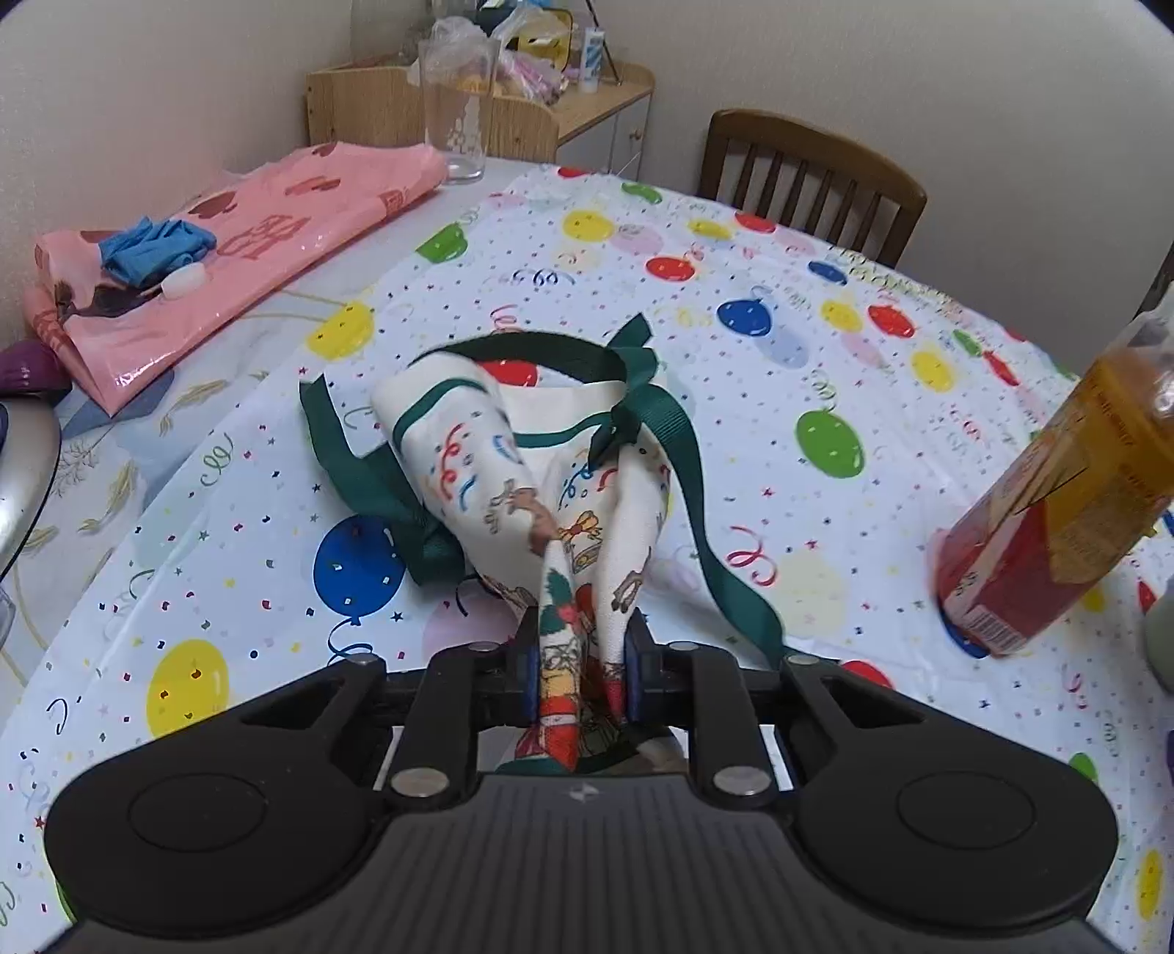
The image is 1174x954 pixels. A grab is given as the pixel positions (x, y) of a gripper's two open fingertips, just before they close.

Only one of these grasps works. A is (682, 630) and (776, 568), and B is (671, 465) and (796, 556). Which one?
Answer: A

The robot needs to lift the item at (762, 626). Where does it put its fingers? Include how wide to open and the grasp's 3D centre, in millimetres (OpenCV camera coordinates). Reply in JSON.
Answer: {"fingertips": [[643, 544], [820, 668]], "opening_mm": 85, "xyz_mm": [57, 45, 199]}

